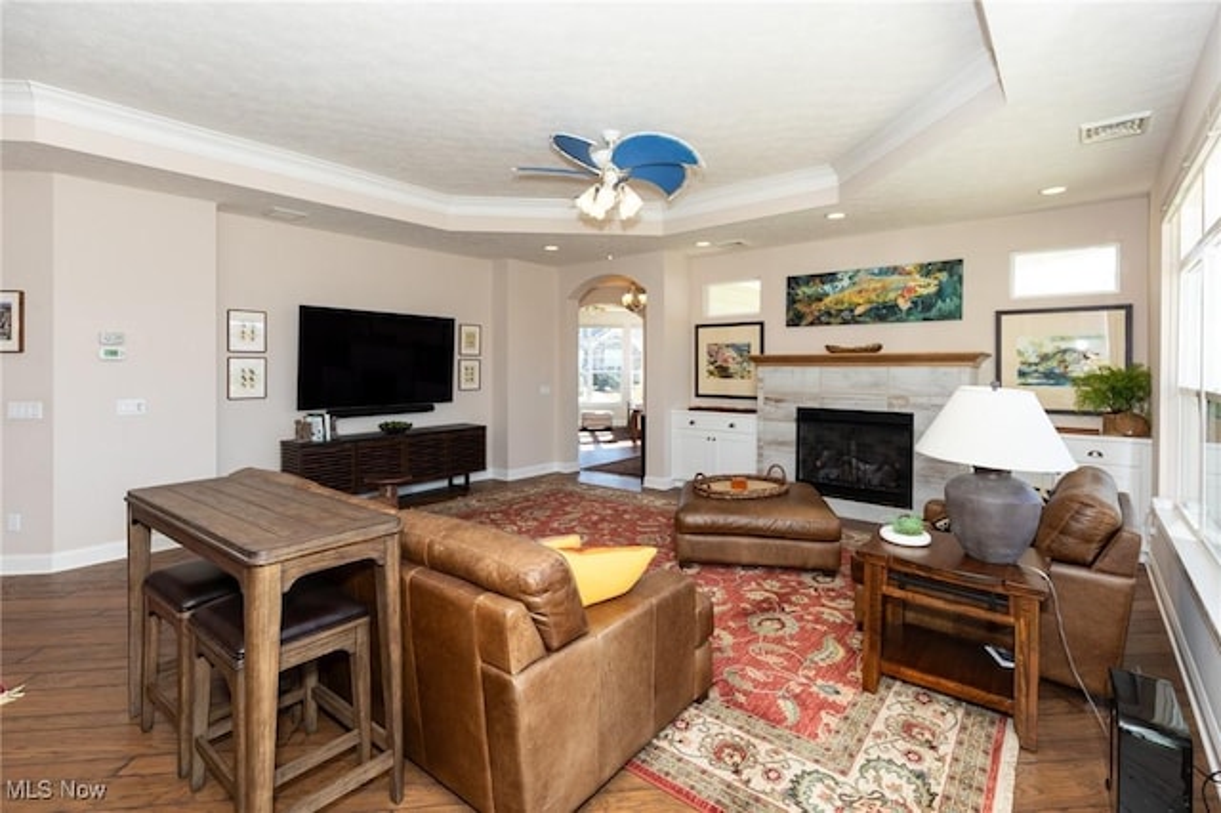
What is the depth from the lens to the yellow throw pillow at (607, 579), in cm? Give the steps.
Opposite edges: (564, 561), (657, 550)
Actual size across the view ≈ 32.6 cm
Apparent size = √((657 - 564)² + (561 - 550)²) = 94 px
Focal length ≈ 580 px
Depth = focal length · actual size / apparent size = 580 · 32.6 / 94 = 201.1 cm
